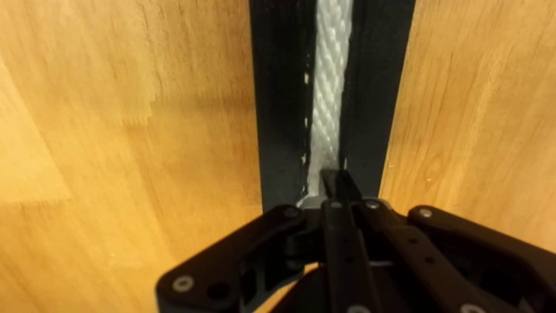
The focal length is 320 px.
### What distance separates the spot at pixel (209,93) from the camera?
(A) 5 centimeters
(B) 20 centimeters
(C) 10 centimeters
(B) 20 centimeters

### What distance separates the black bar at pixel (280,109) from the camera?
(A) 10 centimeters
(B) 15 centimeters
(B) 15 centimeters

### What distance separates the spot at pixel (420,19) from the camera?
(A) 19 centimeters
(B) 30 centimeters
(A) 19 centimeters

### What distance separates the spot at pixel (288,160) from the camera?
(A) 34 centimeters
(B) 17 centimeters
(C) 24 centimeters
(B) 17 centimeters

